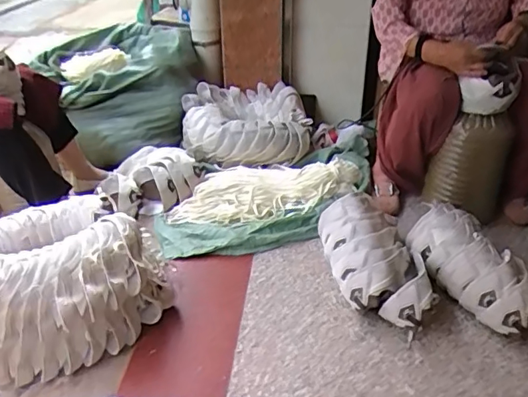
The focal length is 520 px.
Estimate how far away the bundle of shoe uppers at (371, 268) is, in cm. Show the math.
Opposite edges: (325, 209), (412, 339)
Real span ≈ 38.1 cm
Span in pixels = √((412 - 325)² + (339 - 209)²) = 156 px
Depth = focal length · real span / span in pixels = 520 · 38.1 / 156 = 127.0 cm
